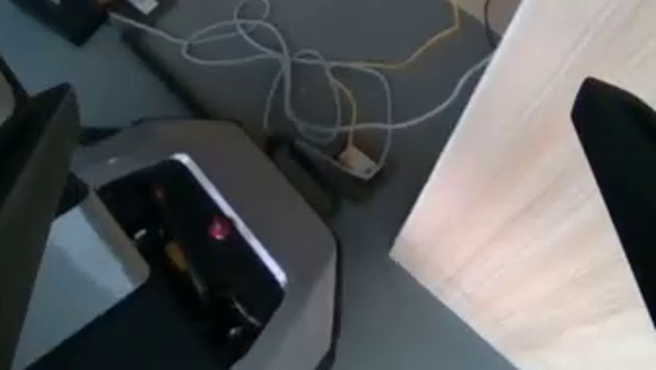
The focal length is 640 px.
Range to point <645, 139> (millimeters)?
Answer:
107 mm
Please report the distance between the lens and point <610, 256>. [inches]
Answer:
22.2 in
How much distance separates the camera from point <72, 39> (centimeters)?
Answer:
123.8 cm
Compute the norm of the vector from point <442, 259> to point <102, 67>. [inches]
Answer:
30.8 in
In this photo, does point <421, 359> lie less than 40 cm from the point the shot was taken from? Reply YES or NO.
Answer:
NO
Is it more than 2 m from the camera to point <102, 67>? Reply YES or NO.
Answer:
NO
